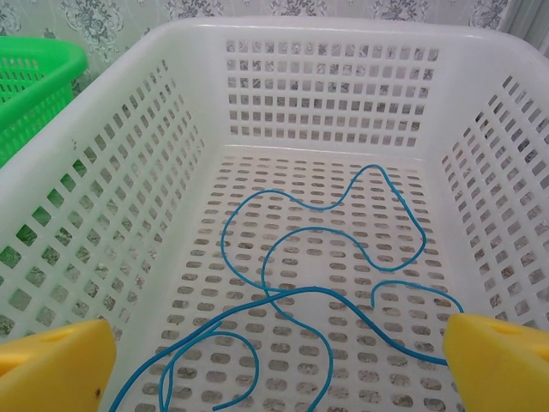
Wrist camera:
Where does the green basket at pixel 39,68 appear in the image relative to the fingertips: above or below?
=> Above
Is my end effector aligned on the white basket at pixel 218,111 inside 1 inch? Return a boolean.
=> False
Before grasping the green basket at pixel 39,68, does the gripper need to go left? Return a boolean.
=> True
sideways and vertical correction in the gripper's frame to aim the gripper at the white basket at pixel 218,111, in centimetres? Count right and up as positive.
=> [-5.1, 2.2]
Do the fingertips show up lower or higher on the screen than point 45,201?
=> Lower
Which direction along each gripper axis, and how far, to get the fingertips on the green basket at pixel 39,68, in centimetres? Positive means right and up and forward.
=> [-22.6, 5.6, 27.4]
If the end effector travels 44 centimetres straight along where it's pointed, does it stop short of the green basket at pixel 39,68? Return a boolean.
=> False
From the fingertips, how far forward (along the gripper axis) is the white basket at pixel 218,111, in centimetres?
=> 23.2
